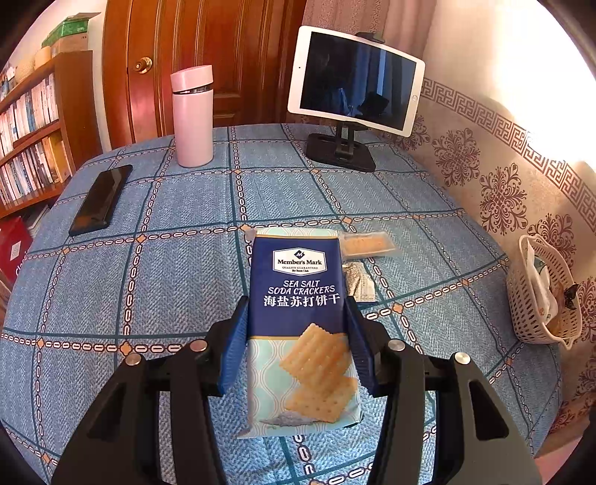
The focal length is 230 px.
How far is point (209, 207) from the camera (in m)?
0.268
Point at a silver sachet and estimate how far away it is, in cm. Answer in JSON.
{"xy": [358, 284], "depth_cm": 20.4}
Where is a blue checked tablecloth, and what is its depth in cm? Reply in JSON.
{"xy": [168, 261], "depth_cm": 20.5}
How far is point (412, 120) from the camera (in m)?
0.347
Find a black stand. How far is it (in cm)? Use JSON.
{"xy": [338, 153], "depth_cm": 39.3}
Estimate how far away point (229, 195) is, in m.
0.289
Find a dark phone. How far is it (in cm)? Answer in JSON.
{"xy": [101, 200], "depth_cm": 24.3}
